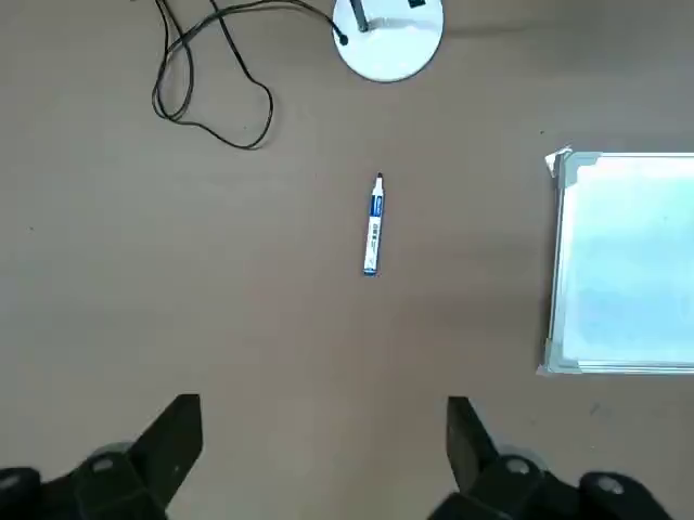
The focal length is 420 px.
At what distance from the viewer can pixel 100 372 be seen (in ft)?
2.03

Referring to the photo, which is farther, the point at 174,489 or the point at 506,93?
the point at 506,93

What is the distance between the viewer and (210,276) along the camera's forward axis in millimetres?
592

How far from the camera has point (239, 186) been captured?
1.880ft

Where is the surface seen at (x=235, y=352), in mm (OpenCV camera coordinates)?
(-162, 125, 604)

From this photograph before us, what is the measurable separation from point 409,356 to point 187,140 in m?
0.43

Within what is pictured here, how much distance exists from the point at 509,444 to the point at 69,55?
0.81 m

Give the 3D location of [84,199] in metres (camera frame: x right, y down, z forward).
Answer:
(-0.372, -0.093, 0.586)

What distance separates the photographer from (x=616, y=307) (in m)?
0.56

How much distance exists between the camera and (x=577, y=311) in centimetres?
56.3

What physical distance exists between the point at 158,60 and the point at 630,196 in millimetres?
644

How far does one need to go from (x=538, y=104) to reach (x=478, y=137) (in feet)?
0.28

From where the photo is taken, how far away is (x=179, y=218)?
1.914 feet

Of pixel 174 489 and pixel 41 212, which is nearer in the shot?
pixel 174 489

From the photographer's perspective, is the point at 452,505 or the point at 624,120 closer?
the point at 452,505

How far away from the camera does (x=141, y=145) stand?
1.878 ft

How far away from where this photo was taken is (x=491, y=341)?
0.58m
